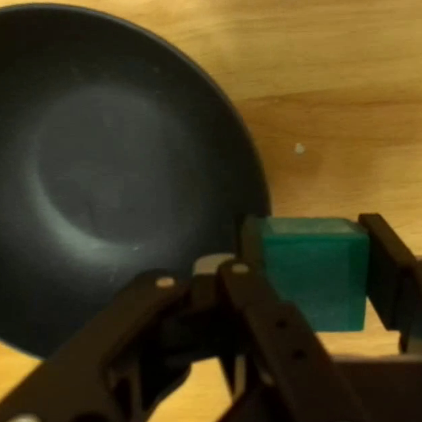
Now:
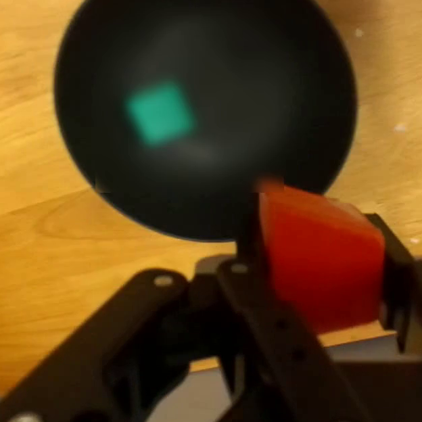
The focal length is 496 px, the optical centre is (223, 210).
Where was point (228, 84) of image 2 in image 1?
[134, 174]
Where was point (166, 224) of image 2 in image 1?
[13, 333]
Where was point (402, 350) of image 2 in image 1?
on the gripper
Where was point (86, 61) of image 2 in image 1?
out of view
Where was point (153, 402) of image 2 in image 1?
on the gripper
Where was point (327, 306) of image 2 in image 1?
moved
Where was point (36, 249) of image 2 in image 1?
out of view
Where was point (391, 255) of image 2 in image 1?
on the gripper
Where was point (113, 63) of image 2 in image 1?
out of view
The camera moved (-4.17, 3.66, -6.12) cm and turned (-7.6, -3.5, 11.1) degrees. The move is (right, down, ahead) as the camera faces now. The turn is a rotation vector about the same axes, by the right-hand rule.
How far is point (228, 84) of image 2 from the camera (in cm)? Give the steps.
In image 1: (134, 174)
Lens distortion: small
Corrected for the turn = (134, 174) rotated by (7.6, 3.5, -11.1) degrees = (152, 123)
Shift in x = 152 - 228 = -76 px
Pixels from centre = 152 - 223 = -71 px
Depth = (focal length * move right - pixels from centre * move ahead) / shift = (496 * (-4.17) - (-71) * (-6.12)) / (-76) = (-2068.32 - 434.52) / (-76) = -2502.84 / (-76) = 32.9 cm
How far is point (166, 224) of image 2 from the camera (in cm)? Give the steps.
In image 1: (13, 333)
Lens distortion: small
Corrected for the turn = (13, 333) rotated by (7.6, 3.5, -11.1) degrees = (73, 297)
Shift in x = 73 - 166 = -93 px
Pixels from centre = 73 - 223 = -150 px
Depth = (focal length * move right - pixels from centre * move ahead) / shift = (496 * (-4.17) - (-150) * (-6.12)) / (-93) = (-2068.32 - 918) / (-93) = -2986.32 / (-93) = 32.1 cm
